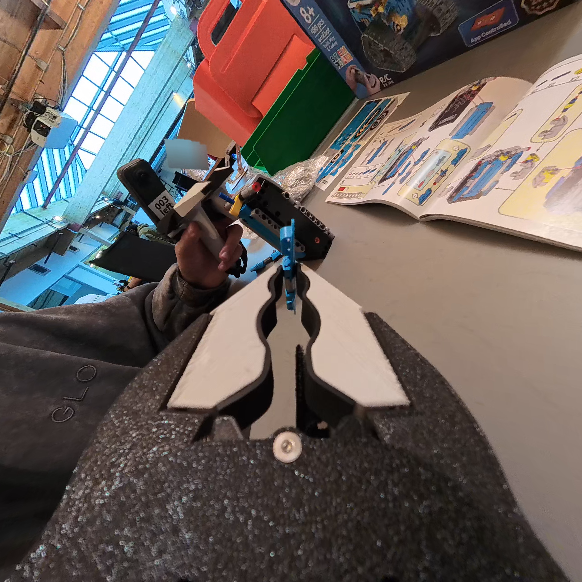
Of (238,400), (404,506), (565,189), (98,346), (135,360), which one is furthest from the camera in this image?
(135,360)

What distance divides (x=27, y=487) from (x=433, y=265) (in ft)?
1.326

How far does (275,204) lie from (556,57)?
24.5cm

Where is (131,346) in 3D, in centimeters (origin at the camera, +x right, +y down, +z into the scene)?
(-26.6, 9.3, 40.8)

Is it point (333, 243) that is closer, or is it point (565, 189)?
point (565, 189)

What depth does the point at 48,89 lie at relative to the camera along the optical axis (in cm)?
362.3

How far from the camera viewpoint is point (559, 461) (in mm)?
94

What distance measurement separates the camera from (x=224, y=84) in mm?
584

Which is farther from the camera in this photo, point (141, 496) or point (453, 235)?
point (453, 235)

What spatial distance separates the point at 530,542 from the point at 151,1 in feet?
25.058

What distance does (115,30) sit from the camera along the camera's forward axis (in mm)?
4518

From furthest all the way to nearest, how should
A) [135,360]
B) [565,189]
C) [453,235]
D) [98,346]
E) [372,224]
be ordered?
[135,360] > [98,346] > [372,224] > [453,235] > [565,189]

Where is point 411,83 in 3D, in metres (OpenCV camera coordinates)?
(0.171, -0.295, 0.347)

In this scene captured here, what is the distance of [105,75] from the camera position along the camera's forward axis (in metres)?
4.783

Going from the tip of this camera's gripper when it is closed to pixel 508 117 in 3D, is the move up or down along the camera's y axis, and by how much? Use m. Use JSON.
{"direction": "up", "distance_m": 0.112}

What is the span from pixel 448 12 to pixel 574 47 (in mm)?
146

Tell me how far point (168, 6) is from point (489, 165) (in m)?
7.730

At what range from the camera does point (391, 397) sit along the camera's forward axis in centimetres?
6.5

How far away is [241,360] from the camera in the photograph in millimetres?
76

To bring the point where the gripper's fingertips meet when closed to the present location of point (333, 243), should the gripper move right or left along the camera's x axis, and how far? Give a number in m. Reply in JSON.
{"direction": "right", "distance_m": 0.051}

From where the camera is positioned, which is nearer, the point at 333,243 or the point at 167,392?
the point at 167,392

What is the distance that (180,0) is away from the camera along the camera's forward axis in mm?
4923

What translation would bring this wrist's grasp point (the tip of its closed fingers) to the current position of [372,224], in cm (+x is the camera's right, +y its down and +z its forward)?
(8.5, -5.3, 10.0)

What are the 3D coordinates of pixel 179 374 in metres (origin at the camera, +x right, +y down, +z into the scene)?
(-0.033, 0.025, 0.071)

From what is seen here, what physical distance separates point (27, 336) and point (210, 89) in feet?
2.124

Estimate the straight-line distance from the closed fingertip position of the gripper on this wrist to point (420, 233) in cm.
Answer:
12.2

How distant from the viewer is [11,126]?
356.8 centimetres
